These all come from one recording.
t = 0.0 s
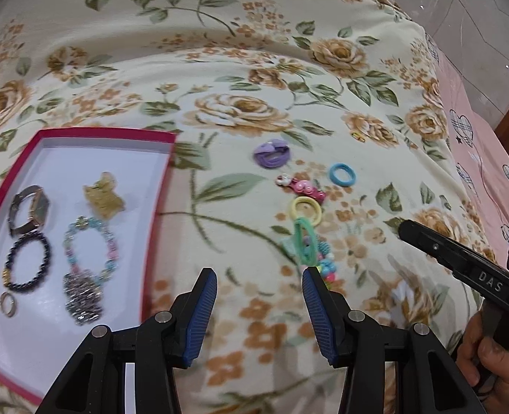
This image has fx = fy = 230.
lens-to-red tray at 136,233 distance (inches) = 7.3
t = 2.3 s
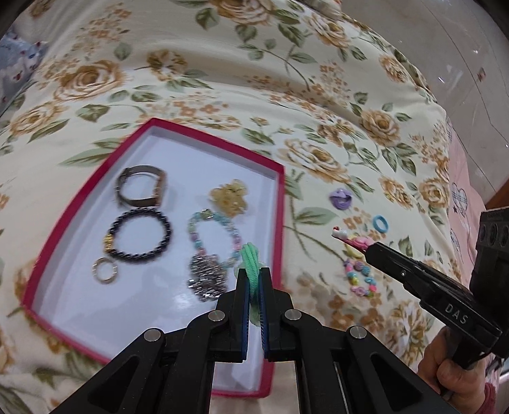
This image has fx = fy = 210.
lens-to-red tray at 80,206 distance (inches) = 6.1
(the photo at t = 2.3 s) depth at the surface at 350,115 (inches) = 22.1
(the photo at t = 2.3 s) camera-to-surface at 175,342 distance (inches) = 2.5
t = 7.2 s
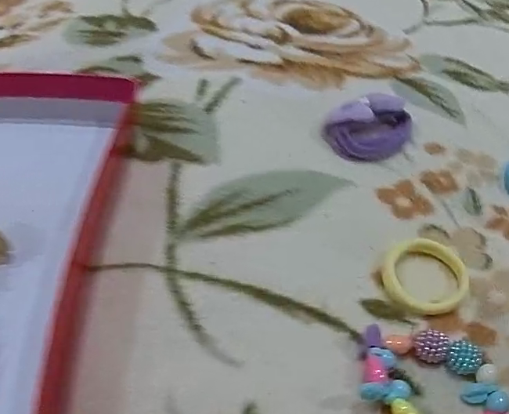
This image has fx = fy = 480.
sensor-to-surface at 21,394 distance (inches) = 5.9
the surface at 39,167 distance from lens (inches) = 8.6
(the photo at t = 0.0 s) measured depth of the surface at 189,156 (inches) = 10.1
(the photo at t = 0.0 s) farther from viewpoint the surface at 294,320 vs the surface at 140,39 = surface at 140,39
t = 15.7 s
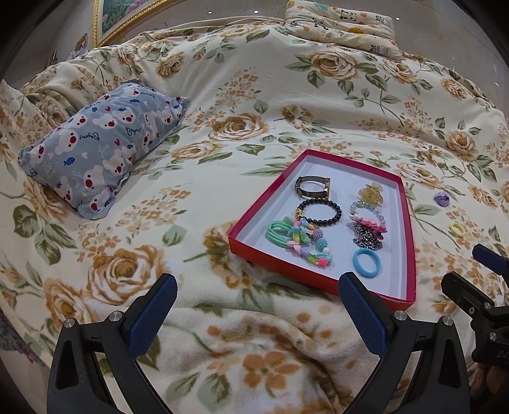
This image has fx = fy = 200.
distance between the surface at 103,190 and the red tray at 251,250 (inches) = 16.3
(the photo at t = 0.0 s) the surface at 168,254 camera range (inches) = 7.2
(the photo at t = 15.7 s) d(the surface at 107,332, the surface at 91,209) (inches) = 17.3
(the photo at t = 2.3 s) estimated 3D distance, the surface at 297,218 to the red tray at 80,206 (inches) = 10.4
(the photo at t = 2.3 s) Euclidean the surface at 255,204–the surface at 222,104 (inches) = 10.3
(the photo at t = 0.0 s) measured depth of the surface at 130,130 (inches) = 9.0
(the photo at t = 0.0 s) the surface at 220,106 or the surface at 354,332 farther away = surface at 220,106
